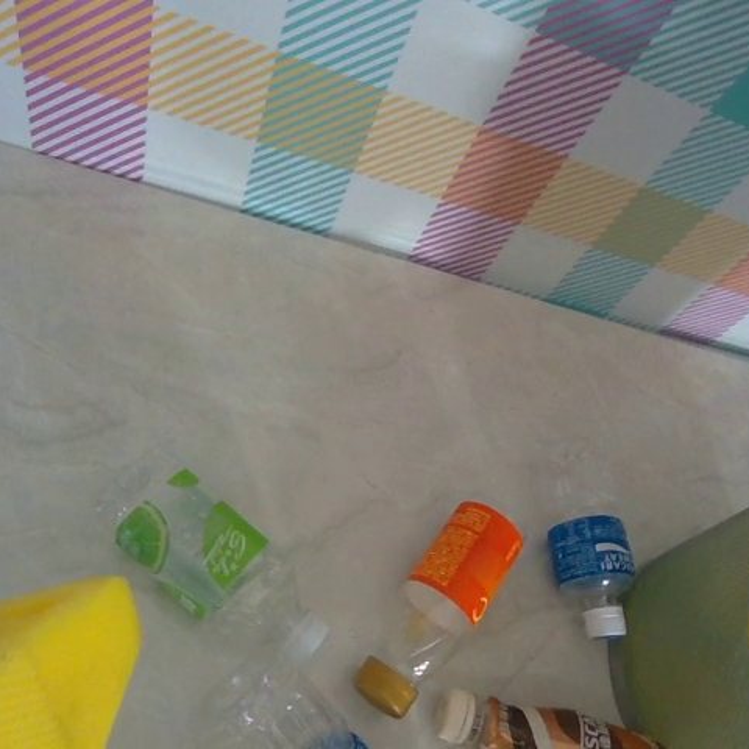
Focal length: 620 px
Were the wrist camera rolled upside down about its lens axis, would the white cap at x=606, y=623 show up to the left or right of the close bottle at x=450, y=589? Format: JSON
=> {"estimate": "left"}
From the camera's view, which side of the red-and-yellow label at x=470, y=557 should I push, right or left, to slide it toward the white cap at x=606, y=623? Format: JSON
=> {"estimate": "left"}
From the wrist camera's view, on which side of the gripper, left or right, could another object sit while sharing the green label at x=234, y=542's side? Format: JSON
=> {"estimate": "left"}
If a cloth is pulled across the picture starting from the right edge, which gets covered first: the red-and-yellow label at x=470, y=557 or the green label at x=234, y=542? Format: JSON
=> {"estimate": "the red-and-yellow label"}
